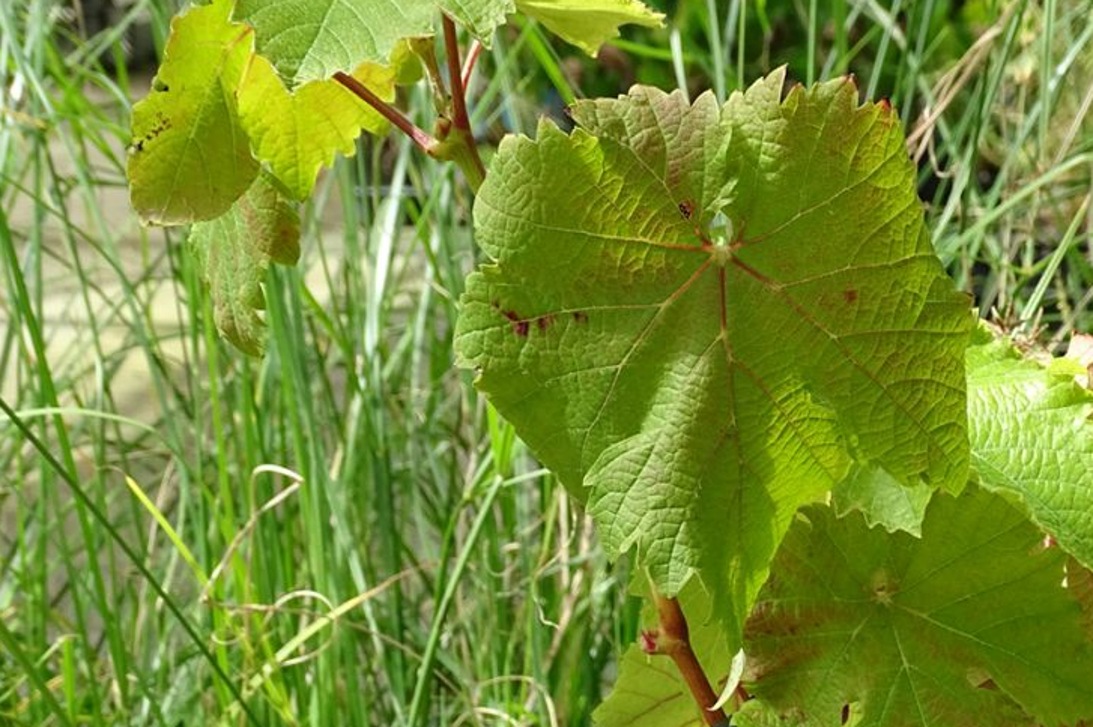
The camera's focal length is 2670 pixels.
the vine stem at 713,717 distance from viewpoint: 610 mm
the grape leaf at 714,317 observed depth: 544 mm
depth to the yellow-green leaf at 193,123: 614 mm
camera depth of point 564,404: 545 mm
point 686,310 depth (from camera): 546 mm
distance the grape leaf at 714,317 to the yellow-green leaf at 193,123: 147 mm
